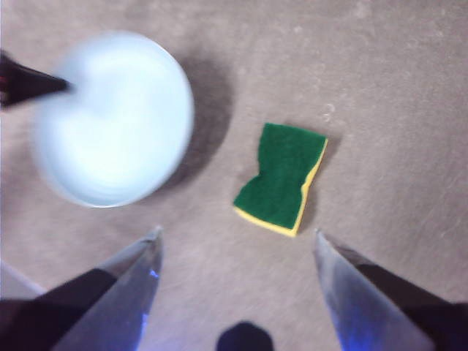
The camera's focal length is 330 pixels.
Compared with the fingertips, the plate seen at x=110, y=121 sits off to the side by 6.4 inches to the left.
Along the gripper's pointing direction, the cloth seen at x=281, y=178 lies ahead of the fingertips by 7.2 inches.
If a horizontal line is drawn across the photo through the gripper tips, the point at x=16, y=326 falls below it.
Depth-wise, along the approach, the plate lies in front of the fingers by 11.9 inches.
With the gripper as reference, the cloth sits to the right.
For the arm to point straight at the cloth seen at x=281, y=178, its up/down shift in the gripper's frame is 1.8 inches down.
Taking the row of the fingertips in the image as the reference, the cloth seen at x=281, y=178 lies above it.
